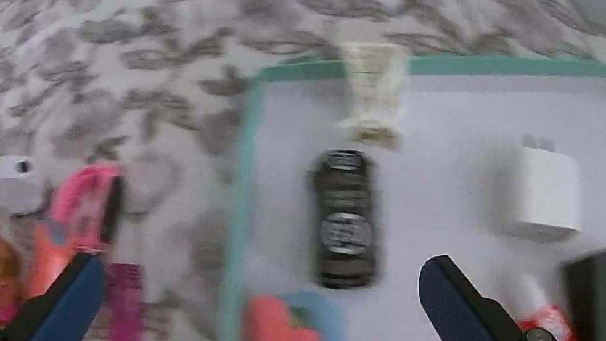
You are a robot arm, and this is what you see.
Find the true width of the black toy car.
About 2.7 cm.
